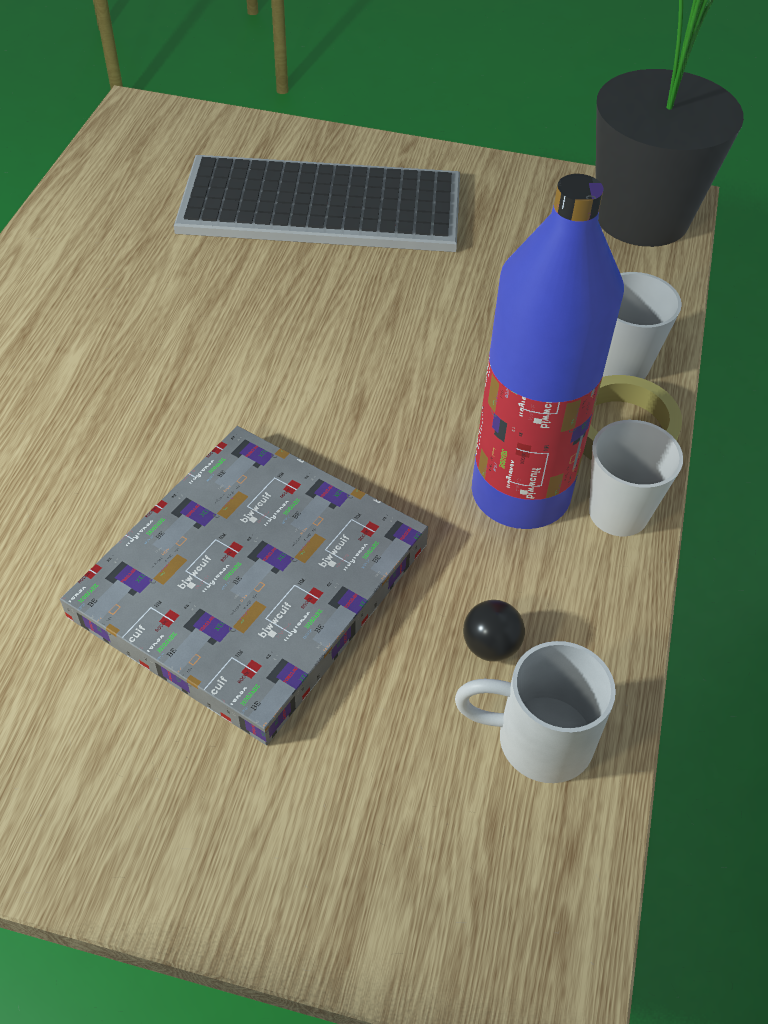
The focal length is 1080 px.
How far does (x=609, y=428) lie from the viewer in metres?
0.892

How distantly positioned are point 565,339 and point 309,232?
0.476 meters

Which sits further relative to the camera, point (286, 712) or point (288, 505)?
point (288, 505)

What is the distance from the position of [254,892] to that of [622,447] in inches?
18.24

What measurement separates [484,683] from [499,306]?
268mm

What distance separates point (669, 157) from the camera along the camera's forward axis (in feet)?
3.465

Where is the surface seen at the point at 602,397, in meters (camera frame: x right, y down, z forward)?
(0.204, -0.107, 1.011)

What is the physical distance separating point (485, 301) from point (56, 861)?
2.192ft

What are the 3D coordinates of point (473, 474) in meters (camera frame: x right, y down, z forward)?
(0.078, -0.032, 0.937)

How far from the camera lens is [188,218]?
1.151 m

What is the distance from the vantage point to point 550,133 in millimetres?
2483

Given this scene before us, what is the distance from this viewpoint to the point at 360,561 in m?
0.865

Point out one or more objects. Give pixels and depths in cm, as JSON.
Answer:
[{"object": "mug", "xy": [555, 699], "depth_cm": 81.9}, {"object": "bottle", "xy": [546, 361], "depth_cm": 77.1}]

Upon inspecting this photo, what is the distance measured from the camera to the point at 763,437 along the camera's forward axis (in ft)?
6.271

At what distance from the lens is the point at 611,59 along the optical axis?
269.1cm

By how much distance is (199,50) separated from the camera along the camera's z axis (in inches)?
105.14

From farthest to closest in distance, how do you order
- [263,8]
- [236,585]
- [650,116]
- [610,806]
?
[263,8] > [650,116] > [236,585] > [610,806]

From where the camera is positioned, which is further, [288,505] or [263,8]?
[263,8]
